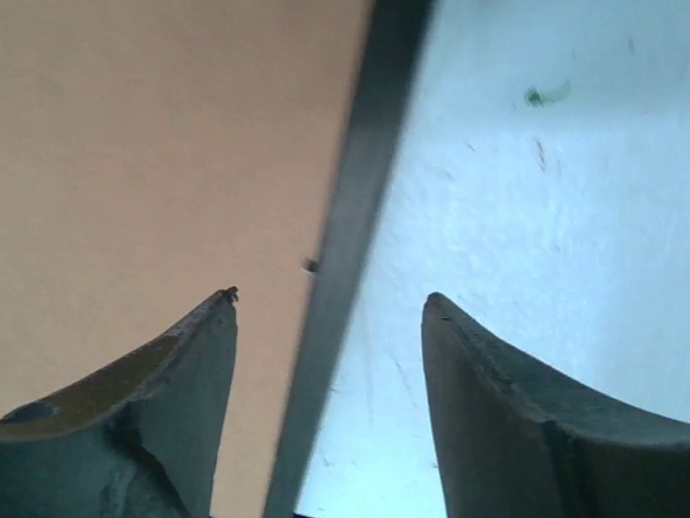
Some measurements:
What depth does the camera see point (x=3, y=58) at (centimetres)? 20.7
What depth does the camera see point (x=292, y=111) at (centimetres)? 18.5
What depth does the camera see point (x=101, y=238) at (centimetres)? 24.6
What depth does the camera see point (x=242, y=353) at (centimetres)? 26.2
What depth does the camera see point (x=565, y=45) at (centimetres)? 15.0
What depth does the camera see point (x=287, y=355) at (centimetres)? 25.4
